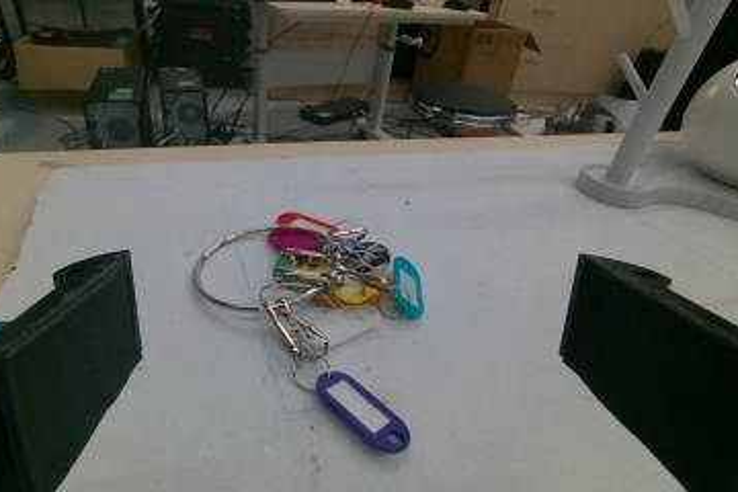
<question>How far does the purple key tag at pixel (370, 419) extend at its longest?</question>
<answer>About 4.7 centimeters</answer>
